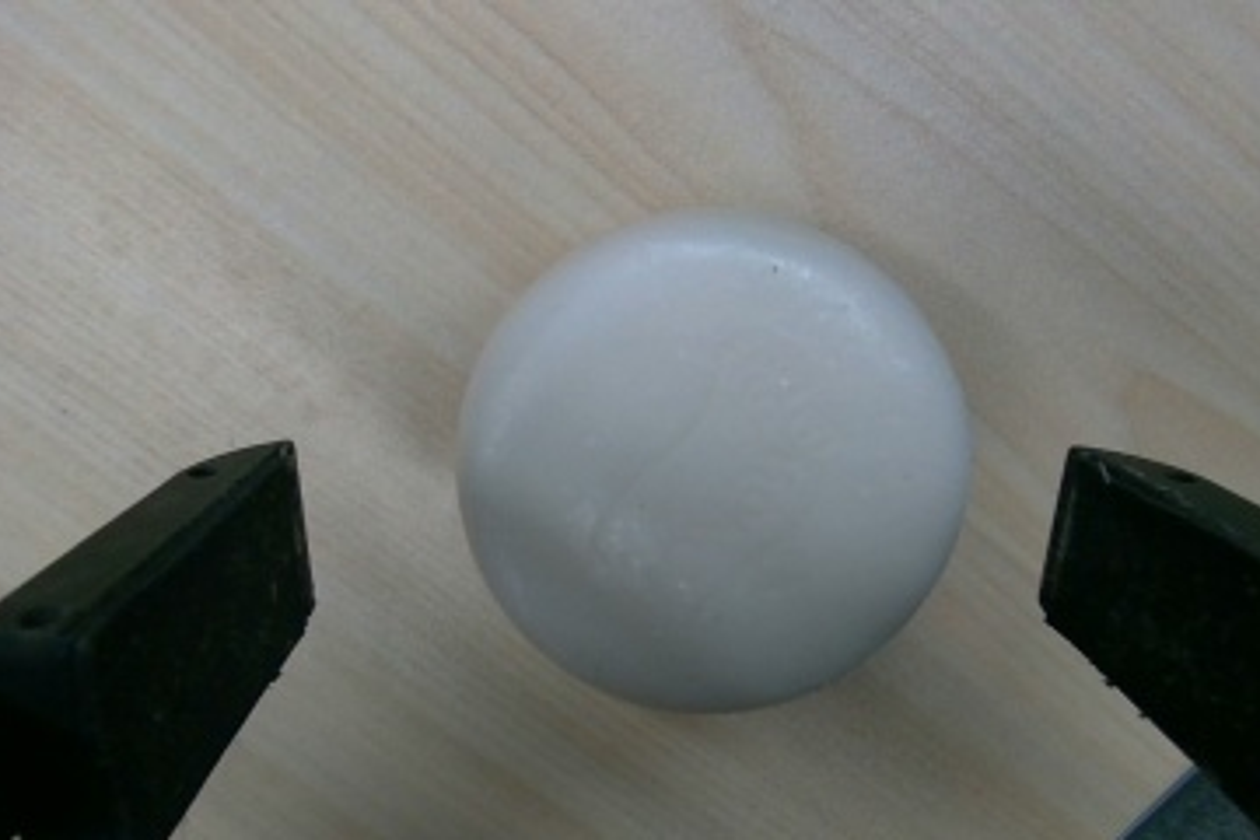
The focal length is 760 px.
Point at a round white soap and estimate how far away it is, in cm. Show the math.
Location: (715, 425)
Opposite edges: (460, 462), (967, 462)
Size in the image = 967 - 460 = 507 px
True size ~ 6.2 cm
Distance = focal length * true size / size in the image = 760 * 6.2 / 507 = 9.3 cm
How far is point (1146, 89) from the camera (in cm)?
11.6
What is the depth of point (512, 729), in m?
0.139
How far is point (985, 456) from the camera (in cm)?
12.7
